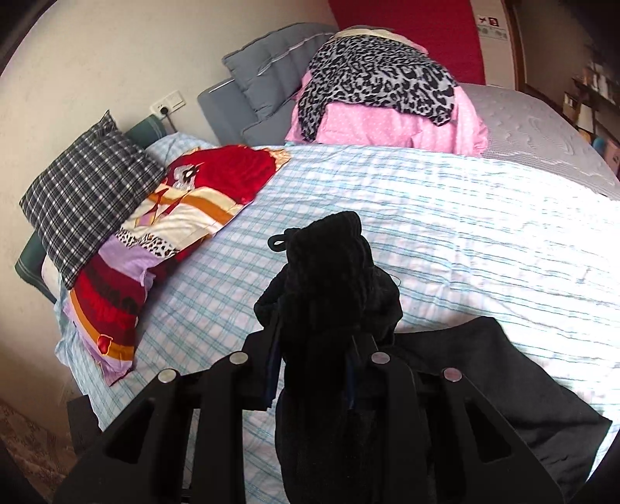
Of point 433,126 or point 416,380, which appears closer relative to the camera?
point 416,380

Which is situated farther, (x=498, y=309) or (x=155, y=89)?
(x=155, y=89)

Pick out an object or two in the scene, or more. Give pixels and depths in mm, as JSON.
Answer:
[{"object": "checked sheet", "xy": [465, 233], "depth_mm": 330}]

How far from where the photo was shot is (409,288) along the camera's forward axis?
30.0cm

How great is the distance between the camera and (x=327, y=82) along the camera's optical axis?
93.4cm

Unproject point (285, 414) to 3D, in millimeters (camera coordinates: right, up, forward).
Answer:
(-12, -85, 106)

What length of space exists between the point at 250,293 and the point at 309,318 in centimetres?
25.3

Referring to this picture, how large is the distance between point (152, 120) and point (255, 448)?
41.58 inches

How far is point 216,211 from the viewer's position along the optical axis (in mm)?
480

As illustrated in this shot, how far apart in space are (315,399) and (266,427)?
0.609ft

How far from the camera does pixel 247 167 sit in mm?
543

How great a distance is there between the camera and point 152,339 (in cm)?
34.4

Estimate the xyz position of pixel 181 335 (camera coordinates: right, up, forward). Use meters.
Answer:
(-0.207, -0.135, 0.338)

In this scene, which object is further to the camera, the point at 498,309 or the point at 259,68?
the point at 259,68

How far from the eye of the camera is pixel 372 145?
52.2cm

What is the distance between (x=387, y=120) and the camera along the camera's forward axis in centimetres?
72.0

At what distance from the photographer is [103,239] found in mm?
473

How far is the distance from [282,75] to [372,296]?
1.408 meters
